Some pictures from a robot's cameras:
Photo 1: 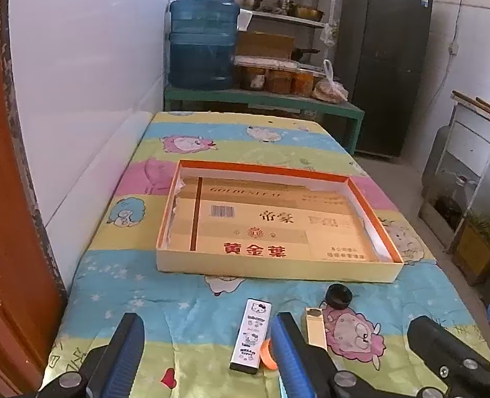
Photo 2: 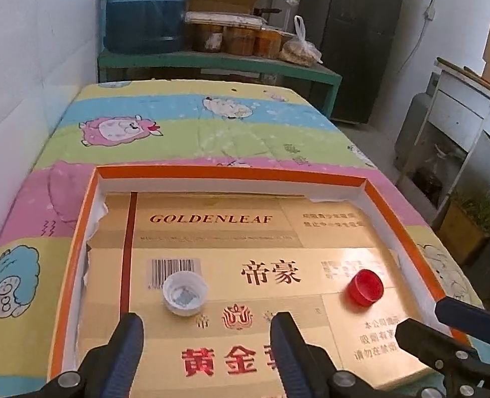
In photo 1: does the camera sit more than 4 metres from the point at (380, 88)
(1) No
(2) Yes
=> 1
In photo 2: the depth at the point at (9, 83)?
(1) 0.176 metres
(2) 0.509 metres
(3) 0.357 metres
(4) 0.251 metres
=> 4
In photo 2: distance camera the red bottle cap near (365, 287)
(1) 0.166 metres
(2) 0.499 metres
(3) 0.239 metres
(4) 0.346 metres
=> 3
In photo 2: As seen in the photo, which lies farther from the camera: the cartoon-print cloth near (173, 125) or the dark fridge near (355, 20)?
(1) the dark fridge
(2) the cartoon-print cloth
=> 1
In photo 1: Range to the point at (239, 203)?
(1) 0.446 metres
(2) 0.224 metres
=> 1
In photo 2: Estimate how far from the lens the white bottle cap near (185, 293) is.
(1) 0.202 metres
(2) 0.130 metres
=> 1
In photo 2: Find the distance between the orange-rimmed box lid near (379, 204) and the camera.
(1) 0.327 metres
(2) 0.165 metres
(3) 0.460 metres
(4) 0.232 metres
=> 1
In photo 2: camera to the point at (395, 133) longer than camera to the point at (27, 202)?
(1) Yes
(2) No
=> 1
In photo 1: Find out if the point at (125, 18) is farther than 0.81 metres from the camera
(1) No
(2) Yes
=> 1
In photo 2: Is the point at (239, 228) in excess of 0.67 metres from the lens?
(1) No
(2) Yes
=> 1
